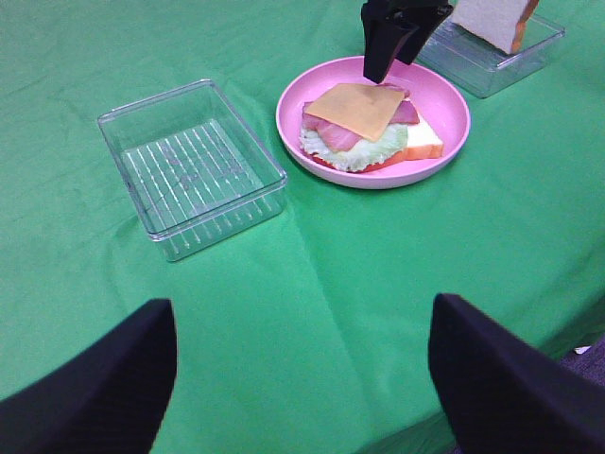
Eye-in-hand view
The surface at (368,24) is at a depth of 45 centimeters.
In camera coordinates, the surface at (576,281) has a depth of 41 centimeters.
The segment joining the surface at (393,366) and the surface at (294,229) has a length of 15 centimeters.
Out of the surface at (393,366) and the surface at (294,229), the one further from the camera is the surface at (294,229).
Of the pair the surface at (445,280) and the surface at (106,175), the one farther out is the surface at (106,175).
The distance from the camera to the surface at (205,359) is 37 centimeters.
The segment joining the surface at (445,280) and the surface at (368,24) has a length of 25 centimeters.
